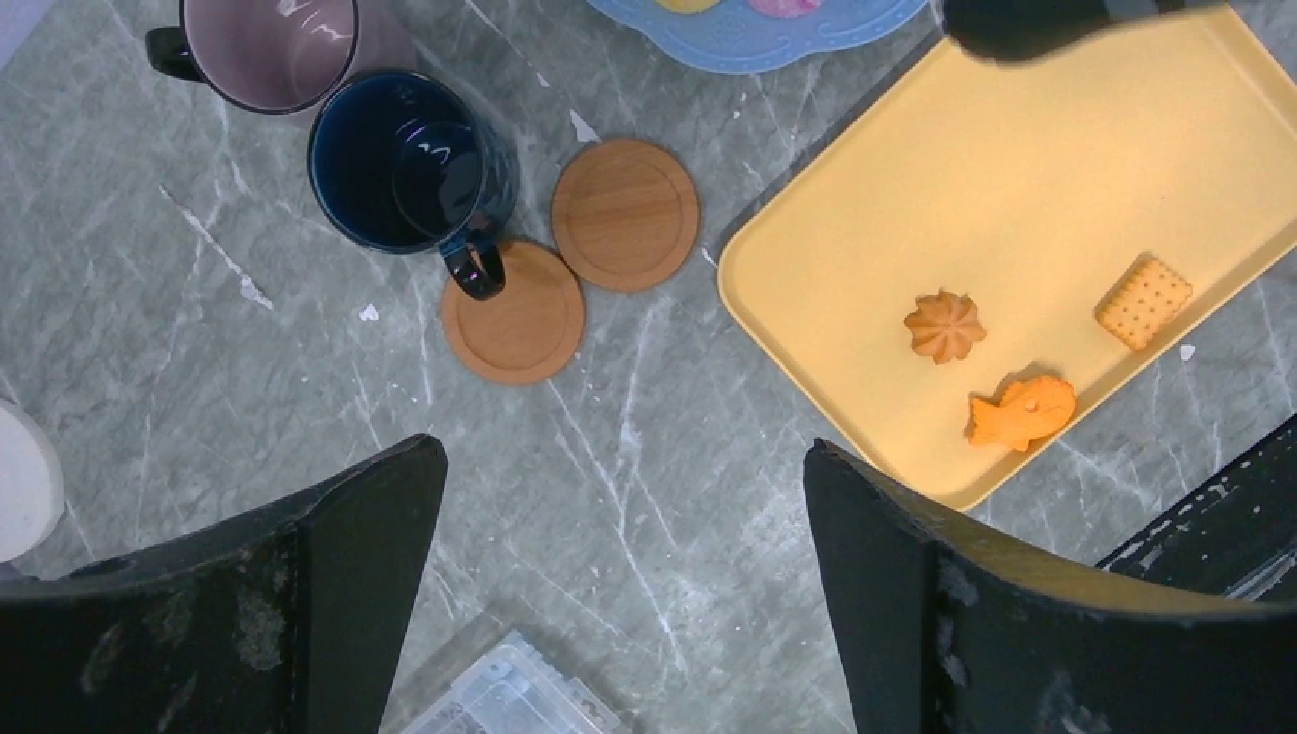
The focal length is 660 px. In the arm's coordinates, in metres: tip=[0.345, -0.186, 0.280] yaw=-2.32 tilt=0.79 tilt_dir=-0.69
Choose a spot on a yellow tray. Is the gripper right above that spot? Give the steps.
Yellow tray: pixel (1019, 175)
Where the gripper would land: (663, 357)
Offset right in the picture ≈ 0.208 m
Offset up in the picture ≈ 0.110 m
Picture right, in the arm's axes = (cos(yaw), sin(yaw)) = (cos(-2.32), sin(-2.32)) = (-0.681, -0.732)
Picture up, in the arm's axes = (-sin(yaw), cos(yaw)) = (0.732, -0.681)
Move = offset right × picture right + offset up × picture up = 0.208 × (-0.681, -0.732) + 0.110 × (0.732, -0.681) = (-0.061, -0.227) m
New position = tip + move = (0.345, -0.186) + (-0.061, -0.227) = (0.284, -0.413) m
Distance to move = √((-0.061)² + (-0.227)²) = 0.235 m
Lined up (within 0.02 m)? 0.235 ≥ 0.02, so no
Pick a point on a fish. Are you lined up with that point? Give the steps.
Fish: pixel (1033, 412)
Where the gripper would land: (663, 357)
Offset right in the picture ≈ 0.220 m
Offset up in the picture ≈ -0.028 m
Picture right, in the arm's axes = (cos(yaw), sin(yaw)) = (cos(-2.32), sin(-2.32)) = (-0.681, -0.732)
Picture up, in the arm's axes = (-sin(yaw), cos(yaw)) = (0.732, -0.681)
Move = offset right × picture right + offset up × picture up = 0.220 × (-0.681, -0.732) + (-0.028) × (0.732, -0.681) = (-0.170, -0.142) m
New position = tip + move = (0.345, -0.186) + (-0.170, -0.142) = (0.175, -0.328) m
Distance to move = √((-0.170)² + (-0.142)²) = 0.222 m
Lined up (within 0.02 m)? 0.222 ≥ 0.02, so no
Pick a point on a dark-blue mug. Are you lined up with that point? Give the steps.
Dark-blue mug: pixel (412, 159)
Where the gripper would land: (663, 357)
Offset right in the picture ≈ -0.153 m
Offset up in the picture ≈ 0.120 m
Picture right, in the arm's axes = (cos(yaw), sin(yaw)) = (cos(-2.32), sin(-2.32)) = (-0.681, -0.732)
Picture up, in the arm's axes = (-sin(yaw), cos(yaw)) = (0.732, -0.681)
Move = offset right × picture right + offset up × picture up = -0.153 × (-0.681, -0.732) + 0.120 × (0.732, -0.681) = (0.192, 0.030) m
New position = tip + move = (0.345, -0.186) + (0.192, 0.030) = (0.537, -0.156) m
Distance to move = √(0.192² + 0.030²) = 0.194 m
Lined up (within 0.02 m)? 0.194 ≥ 0.02, so no
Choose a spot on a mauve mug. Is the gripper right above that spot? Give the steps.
Mauve mug: pixel (273, 49)
Where the gripper would land: (663, 357)
Offset right in the picture ≈ -0.221 m
Offset up in the picture ≈ 0.176 m
Picture right, in the arm's axes = (cos(yaw), sin(yaw)) = (cos(-2.32), sin(-2.32)) = (-0.681, -0.732)
Picture up, in the arm's axes = (-sin(yaw), cos(yaw)) = (0.732, -0.681)
Move = offset right × picture right + offset up × picture up = -0.221 × (-0.681, -0.732) + 0.176 × (0.732, -0.681) = (0.279, 0.042) m
New position = tip + move = (0.345, -0.186) + (0.279, 0.042) = (0.624, -0.144) m
Distance to move = √(0.279² + 0.042²) = 0.282 m
Lined up (within 0.02 m)? 0.282 ≥ 0.02, so no
